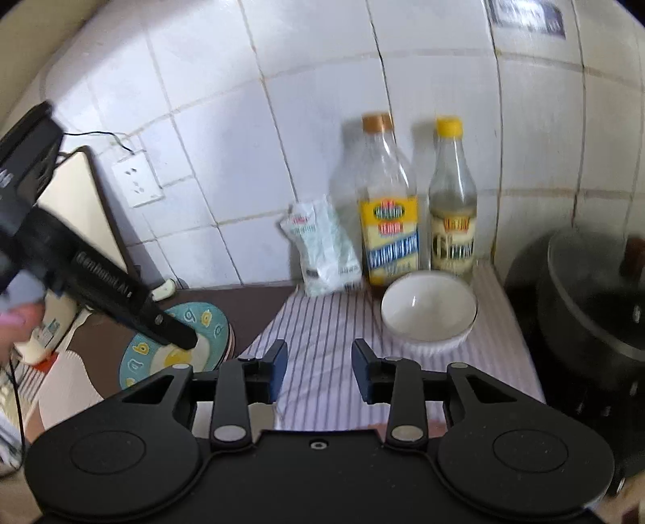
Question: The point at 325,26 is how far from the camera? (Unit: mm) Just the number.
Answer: 265

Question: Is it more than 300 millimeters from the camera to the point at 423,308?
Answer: yep

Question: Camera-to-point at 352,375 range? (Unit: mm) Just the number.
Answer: 336

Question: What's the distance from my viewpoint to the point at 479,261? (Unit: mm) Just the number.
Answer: 436

